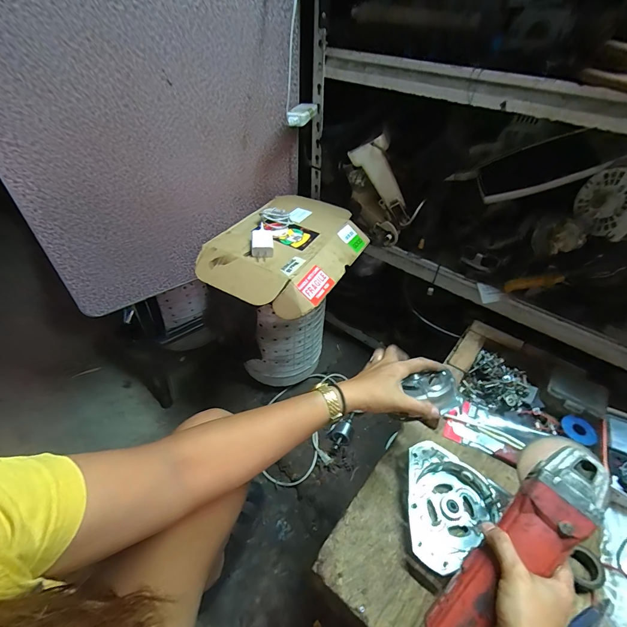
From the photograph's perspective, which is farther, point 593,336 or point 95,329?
point 95,329

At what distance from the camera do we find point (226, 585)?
0.70 metres

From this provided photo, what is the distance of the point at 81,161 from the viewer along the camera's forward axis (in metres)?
0.57

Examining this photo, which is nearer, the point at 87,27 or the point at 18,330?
the point at 87,27

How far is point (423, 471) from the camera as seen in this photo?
537 mm

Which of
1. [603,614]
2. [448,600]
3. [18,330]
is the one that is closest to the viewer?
[448,600]

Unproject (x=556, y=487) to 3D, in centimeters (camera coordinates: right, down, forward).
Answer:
(25.9, 18.6, 36.0)

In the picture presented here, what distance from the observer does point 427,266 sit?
83.4cm

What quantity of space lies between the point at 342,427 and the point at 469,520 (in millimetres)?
439

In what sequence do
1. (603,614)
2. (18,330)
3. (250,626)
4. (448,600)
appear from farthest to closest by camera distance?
(18,330), (250,626), (603,614), (448,600)

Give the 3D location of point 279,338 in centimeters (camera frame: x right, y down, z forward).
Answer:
(-8.6, 6.5, 85.8)

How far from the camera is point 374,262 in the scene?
38.32 inches

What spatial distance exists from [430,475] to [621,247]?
569 mm

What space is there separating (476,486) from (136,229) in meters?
0.78

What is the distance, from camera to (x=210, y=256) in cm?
65.4

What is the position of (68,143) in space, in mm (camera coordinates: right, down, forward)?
(-393, -272, 541)

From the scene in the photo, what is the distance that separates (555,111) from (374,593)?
0.75m

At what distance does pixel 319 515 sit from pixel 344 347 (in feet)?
1.81

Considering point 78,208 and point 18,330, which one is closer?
point 78,208

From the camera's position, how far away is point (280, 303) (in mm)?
613

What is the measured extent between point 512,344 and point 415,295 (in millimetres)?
340

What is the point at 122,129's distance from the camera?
572 mm

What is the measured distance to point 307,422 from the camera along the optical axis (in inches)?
16.48
